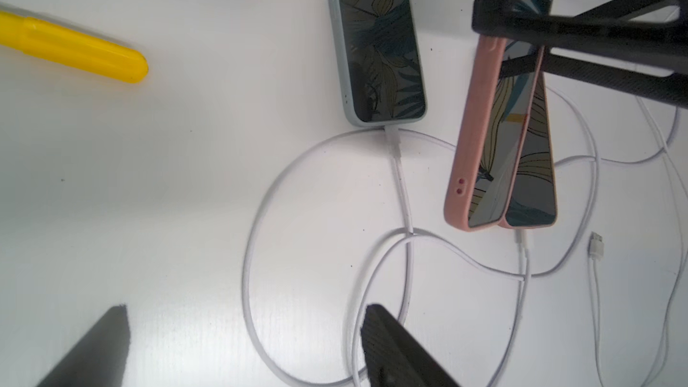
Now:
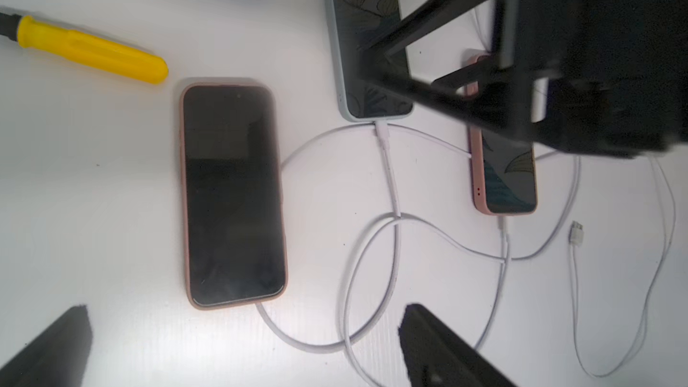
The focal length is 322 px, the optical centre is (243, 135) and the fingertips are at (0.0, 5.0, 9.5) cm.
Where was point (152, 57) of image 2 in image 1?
[129, 51]
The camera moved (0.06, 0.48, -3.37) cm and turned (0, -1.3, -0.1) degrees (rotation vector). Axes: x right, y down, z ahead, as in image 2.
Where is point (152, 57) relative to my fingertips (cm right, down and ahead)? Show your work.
Match in image 1: (129, 51)
Lens distortion: small
With the camera's turn undone = (129, 51) rotated by (0, 1.3, 0.1) degrees = (137, 51)
Shift in x = 137 - 152 = -15 px
Pixels from centre = 137 - 243 = -106 px
Depth = (focal length · move right - pixels from centre · move ahead) / shift = (322 · 0.06 - (-106) · (-3.37)) / (-15) = (19.32 - 357.22) / (-15) = -337.9 / (-15) = 22.5 cm
Right of the camera ≈ -6.3 cm
Down from the camera ≈ -5.1 cm
From the fingertips = (right, down, depth) - fingertips = (-6.3, -5.1, 22.5) - (0.0, 5.0, 9.5) = (-6.3, -10.1, 13.0) cm
Would the fingertips close on that exact spot? no
